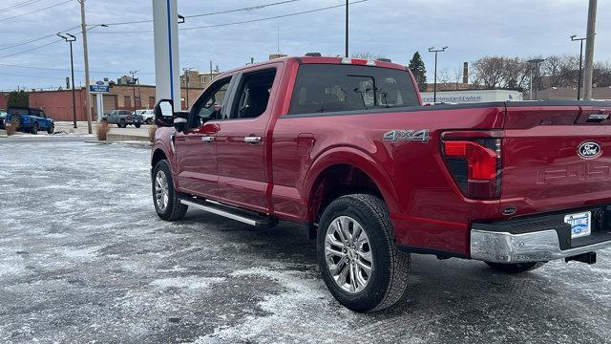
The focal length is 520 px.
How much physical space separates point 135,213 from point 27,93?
3093 inches

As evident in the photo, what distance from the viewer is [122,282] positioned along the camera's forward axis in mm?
4547

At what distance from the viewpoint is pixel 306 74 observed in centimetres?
491

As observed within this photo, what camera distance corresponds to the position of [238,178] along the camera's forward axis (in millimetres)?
5242

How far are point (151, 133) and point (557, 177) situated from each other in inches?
876

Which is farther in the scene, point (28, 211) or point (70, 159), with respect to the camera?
point (70, 159)

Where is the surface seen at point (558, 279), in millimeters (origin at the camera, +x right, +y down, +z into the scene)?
(2255, 956, 4617)

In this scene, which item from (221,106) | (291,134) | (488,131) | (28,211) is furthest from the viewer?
(28,211)

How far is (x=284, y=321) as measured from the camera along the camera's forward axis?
3.67m

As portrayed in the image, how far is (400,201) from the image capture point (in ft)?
11.2

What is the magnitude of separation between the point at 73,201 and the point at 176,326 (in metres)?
6.22

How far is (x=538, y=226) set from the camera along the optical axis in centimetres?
310

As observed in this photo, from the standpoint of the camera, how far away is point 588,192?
3.42 meters

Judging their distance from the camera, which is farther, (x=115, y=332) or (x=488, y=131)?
(x=115, y=332)

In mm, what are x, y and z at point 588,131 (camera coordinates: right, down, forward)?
(1828, -262, 3352)

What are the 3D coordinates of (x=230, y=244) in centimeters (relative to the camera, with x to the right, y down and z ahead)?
(-85, 82, 588)

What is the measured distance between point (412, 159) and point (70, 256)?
3918 mm

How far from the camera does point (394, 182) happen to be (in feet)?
11.3

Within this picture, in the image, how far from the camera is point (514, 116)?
297 centimetres

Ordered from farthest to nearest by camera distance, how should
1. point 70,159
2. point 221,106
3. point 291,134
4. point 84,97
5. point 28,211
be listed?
1. point 84,97
2. point 70,159
3. point 28,211
4. point 221,106
5. point 291,134

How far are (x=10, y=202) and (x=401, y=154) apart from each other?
7985 mm

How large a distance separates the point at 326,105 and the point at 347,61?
56cm

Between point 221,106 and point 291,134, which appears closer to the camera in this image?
point 291,134
